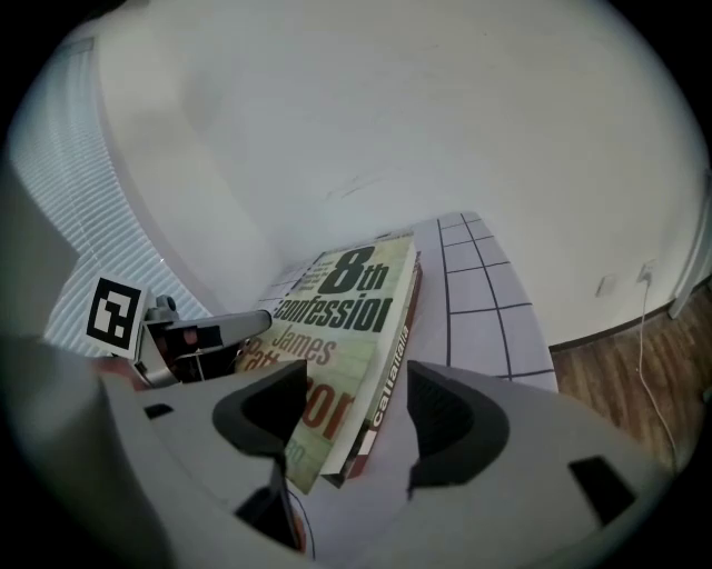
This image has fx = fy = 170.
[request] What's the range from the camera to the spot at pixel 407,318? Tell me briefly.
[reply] 17 centimetres.
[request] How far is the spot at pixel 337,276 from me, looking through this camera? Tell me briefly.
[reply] Roughly 15 centimetres.
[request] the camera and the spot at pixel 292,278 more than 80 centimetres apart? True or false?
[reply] false
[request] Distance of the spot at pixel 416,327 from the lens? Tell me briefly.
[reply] 17 centimetres or so.
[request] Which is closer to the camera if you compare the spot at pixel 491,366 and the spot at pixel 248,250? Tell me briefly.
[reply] The spot at pixel 491,366, I think.
